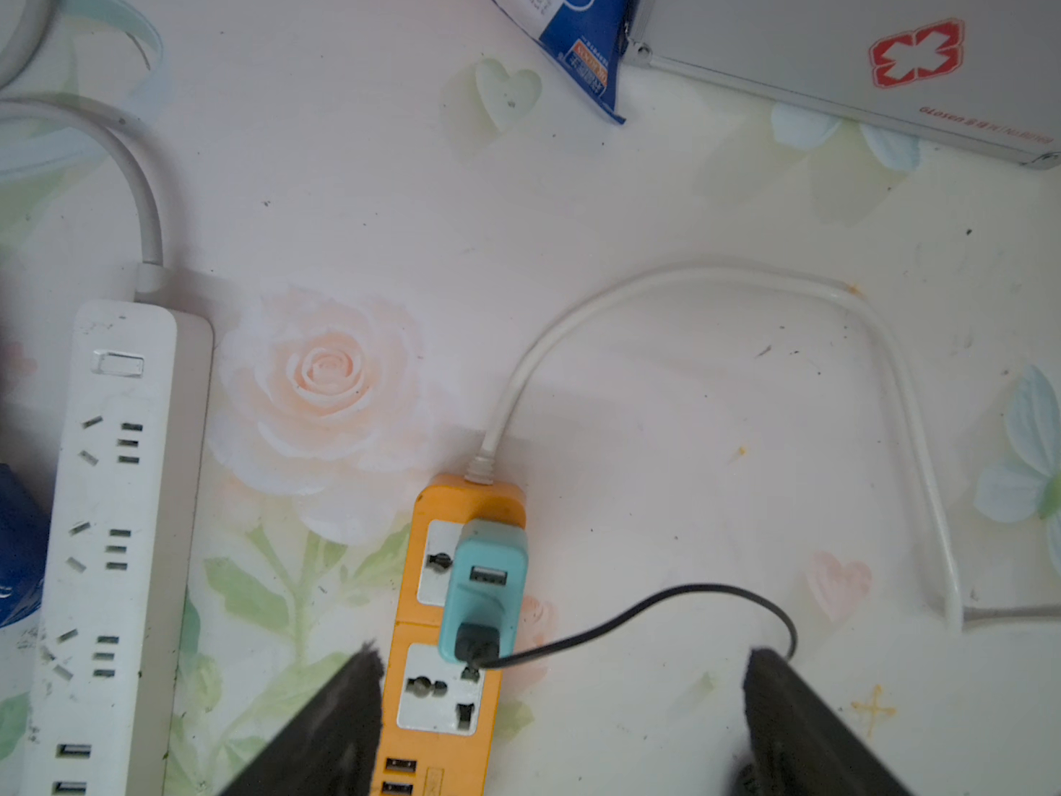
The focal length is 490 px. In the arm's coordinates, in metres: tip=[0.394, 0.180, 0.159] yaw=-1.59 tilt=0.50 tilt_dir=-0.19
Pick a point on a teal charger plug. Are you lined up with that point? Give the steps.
Teal charger plug: pixel (487, 568)
Spot straight below the gripper: (538, 510)
Error right in the image ~ -0.021 m
Error up in the image ~ -0.003 m
Image right, in the arm's axes = (cos(yaw), sin(yaw)) = (cos(-1.59), sin(-1.59)) = (-0.019, -1.000)
Image up, in the arm's axes = (-sin(yaw), cos(yaw)) = (1.000, -0.019)
Move = error right * image right + error up * image up = -0.021 * (-0.019, -1.000) + (-0.003) * (1.000, -0.019) = (-0.003, 0.021) m
Goal = tip + move = (0.394, 0.180) + (-0.003, 0.021) = (0.391, 0.201) m
Length of the move = sqrt((-0.003)**2 + 0.021**2) = 0.021 m
Lined up (within 0.02 m)? 0.021 >= 0.02, so no
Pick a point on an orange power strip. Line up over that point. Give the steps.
Orange power strip: pixel (439, 698)
Spot straight below the gripper: (538, 510)
Error right in the image ~ -0.044 m
Error up in the image ~ -0.069 m
Image right, in the arm's axes = (cos(yaw), sin(yaw)) = (cos(-1.59), sin(-1.59)) = (-0.019, -1.000)
Image up, in the arm's axes = (-sin(yaw), cos(yaw)) = (1.000, -0.019)
Move = error right * image right + error up * image up = -0.044 * (-0.019, -1.000) + (-0.069) * (1.000, -0.019) = (-0.068, 0.045) m
Goal = tip + move = (0.394, 0.180) + (-0.068, 0.045) = (0.326, 0.225) m
Length of the move = sqrt((-0.068)**2 + 0.045**2) = 0.082 m
Lined up to begin with (within 0.02 m)? 0.082 >= 0.02, so no
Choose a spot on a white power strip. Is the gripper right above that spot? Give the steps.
White power strip: pixel (140, 358)
Spot straight below the gripper: (538, 510)
Error right in the image ~ -0.169 m
Error up in the image ~ 0.067 m
Image right, in the arm's axes = (cos(yaw), sin(yaw)) = (cos(-1.59), sin(-1.59)) = (-0.019, -1.000)
Image up, in the arm's axes = (-sin(yaw), cos(yaw)) = (1.000, -0.019)
Move = error right * image right + error up * image up = -0.169 * (-0.019, -1.000) + 0.067 * (1.000, -0.019) = (0.070, 0.168) m
Goal = tip + move = (0.394, 0.180) + (0.070, 0.168) = (0.464, 0.348) m
Length of the move = sqrt(0.070**2 + 0.168**2) = 0.182 m
Lined up (within 0.02 m)? 0.182 >= 0.02, so no
